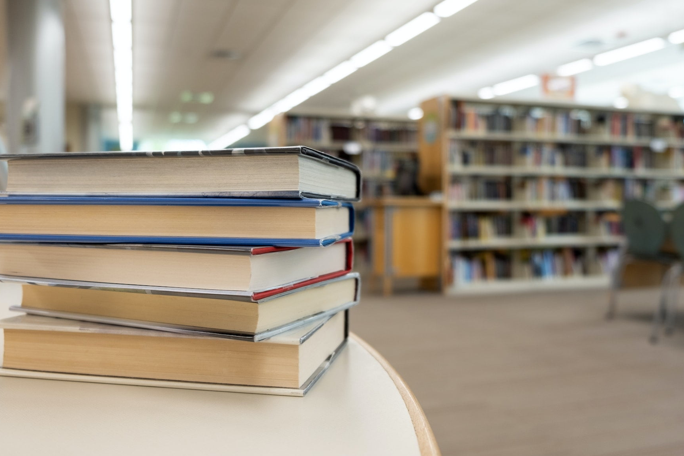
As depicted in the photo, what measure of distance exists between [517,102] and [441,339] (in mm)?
2855

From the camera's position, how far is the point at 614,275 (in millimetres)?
3655

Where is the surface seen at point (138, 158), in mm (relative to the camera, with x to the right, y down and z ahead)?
(-169, -57, 427)

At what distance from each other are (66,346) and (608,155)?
5.79 meters

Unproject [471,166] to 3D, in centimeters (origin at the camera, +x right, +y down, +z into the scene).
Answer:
(125, -60, 497)

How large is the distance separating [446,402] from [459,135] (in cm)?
321

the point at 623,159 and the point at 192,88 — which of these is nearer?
the point at 623,159

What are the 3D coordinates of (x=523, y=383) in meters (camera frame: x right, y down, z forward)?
(0.80, 0.69, 2.32)

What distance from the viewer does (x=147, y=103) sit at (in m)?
10.8

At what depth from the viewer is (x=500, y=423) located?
1888mm

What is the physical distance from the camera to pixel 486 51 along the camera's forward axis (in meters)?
7.53

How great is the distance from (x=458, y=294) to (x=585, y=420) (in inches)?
110

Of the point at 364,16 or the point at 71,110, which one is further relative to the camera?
the point at 71,110

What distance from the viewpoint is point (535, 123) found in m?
5.12

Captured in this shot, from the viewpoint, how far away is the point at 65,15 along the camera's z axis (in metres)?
5.91

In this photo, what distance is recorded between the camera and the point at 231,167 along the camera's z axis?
16.1 inches

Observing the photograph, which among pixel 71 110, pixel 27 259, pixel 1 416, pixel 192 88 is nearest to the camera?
pixel 1 416

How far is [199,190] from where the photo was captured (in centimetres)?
42

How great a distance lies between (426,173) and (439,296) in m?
1.27

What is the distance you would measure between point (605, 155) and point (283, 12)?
3.83 metres

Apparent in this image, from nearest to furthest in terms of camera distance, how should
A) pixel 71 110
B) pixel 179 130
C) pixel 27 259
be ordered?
pixel 27 259
pixel 71 110
pixel 179 130

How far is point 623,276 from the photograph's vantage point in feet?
14.9

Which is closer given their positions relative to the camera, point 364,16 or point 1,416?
point 1,416
